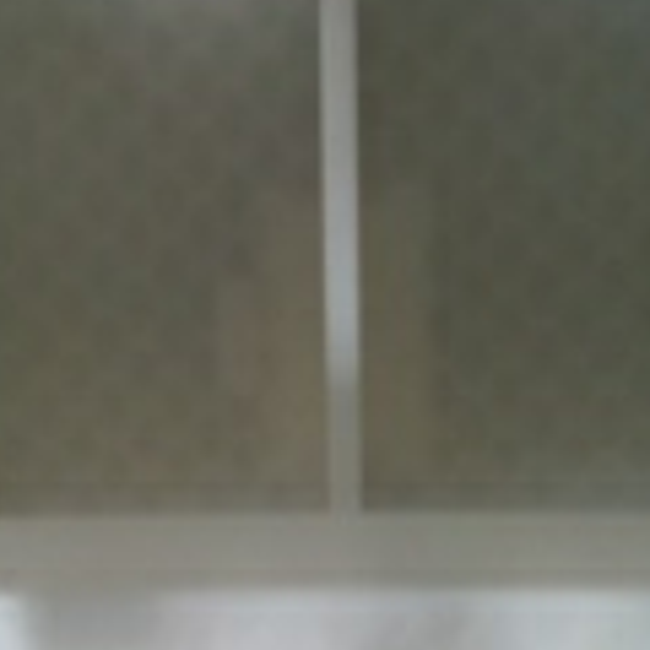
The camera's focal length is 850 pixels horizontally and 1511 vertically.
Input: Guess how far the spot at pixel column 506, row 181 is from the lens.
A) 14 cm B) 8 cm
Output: A
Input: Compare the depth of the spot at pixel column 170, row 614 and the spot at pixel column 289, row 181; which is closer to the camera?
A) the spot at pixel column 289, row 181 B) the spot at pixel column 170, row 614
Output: B
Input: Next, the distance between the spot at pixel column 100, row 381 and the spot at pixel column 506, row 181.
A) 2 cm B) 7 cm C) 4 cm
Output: B
